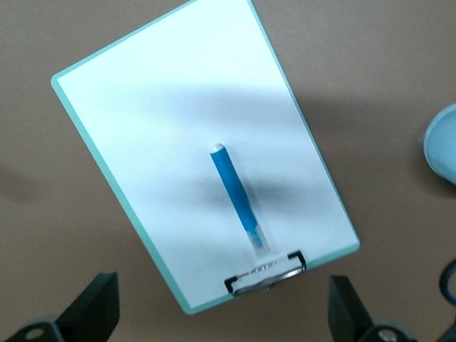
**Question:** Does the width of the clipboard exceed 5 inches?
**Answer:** Yes

